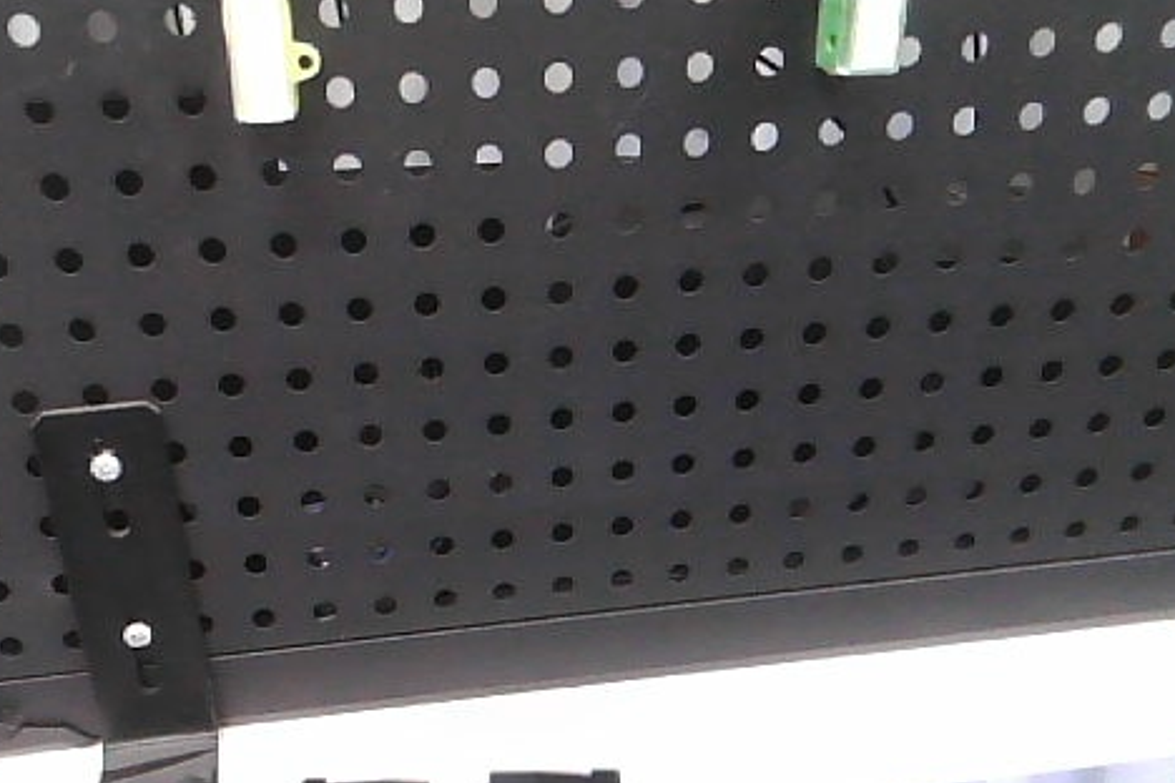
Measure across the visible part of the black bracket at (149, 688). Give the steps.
Real span ≈ 3.0 cm
Edge pixels: (95, 697), (211, 678)
Span in the image = √((211 − 95)² + (697 − 678)²) = 118 px
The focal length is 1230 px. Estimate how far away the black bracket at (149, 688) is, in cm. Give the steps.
Depth = focal length × real span ÷ span in the image = 1230 × 3.0 ÷ 118 = 31.3 cm
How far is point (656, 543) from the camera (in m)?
0.33
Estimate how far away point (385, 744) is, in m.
0.33
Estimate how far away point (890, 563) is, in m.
0.34
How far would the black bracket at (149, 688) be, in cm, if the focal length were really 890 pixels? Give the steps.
Depth = focal length × real span ÷ span in the image = 890 × 3.0 ÷ 118 = 22.6 cm
